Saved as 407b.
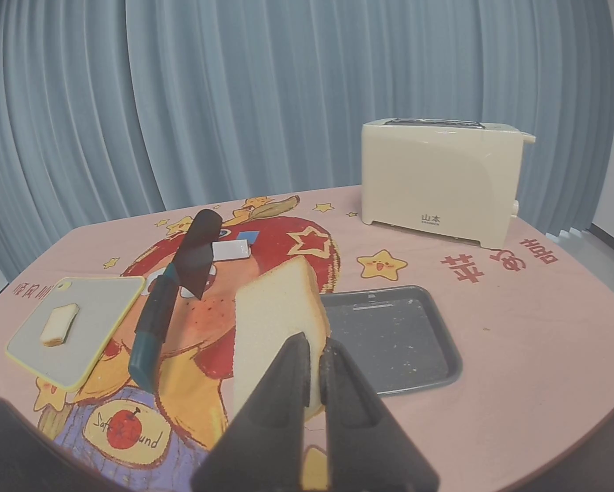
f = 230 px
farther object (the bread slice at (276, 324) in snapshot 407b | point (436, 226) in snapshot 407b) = point (436, 226) in snapshot 407b
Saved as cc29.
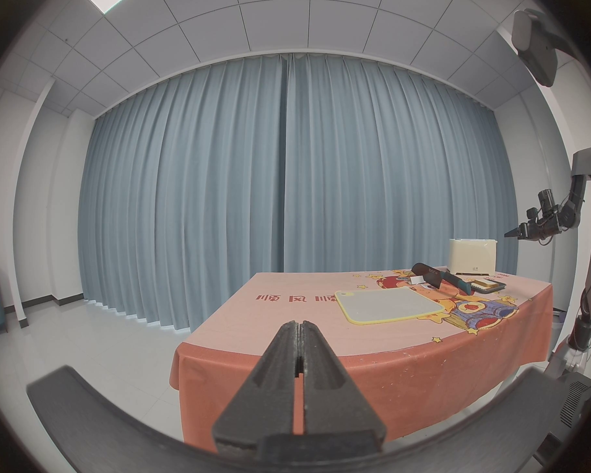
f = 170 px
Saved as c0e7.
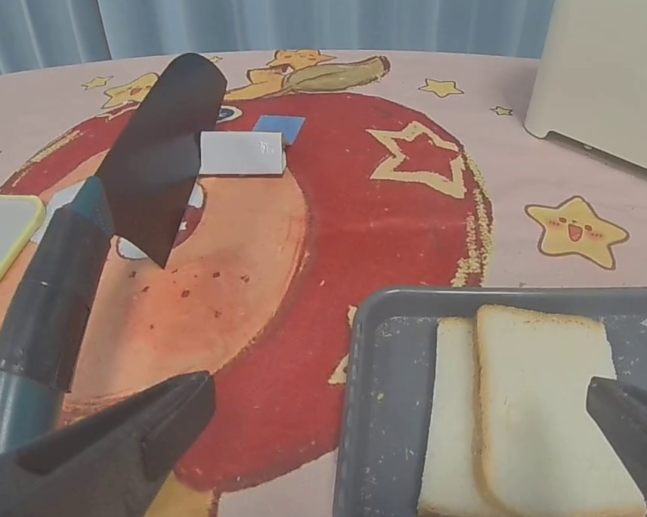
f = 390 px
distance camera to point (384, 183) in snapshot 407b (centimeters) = 31
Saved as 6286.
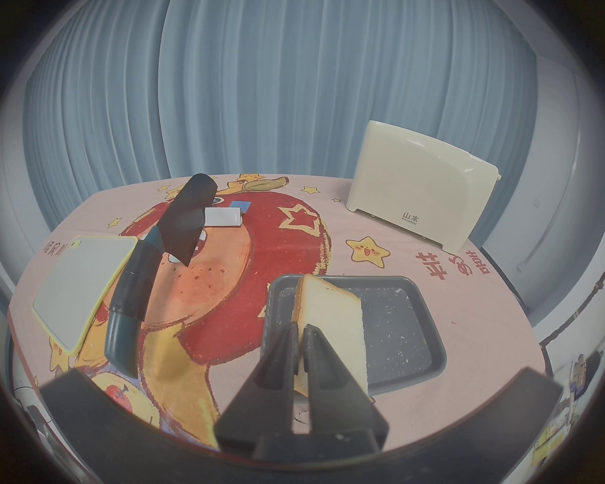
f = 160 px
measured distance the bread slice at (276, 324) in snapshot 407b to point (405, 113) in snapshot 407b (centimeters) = 105
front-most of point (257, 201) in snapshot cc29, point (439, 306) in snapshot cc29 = point (439, 306) in snapshot cc29
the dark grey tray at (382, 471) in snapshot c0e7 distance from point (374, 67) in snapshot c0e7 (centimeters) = 37
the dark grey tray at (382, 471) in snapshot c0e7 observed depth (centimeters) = 13
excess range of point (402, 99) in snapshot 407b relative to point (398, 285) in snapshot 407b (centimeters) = 56
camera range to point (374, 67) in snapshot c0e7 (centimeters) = 38
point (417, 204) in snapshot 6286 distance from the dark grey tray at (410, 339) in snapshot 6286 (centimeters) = 20
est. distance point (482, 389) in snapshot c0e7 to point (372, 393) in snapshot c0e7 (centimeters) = 4
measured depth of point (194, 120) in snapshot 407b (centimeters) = 85
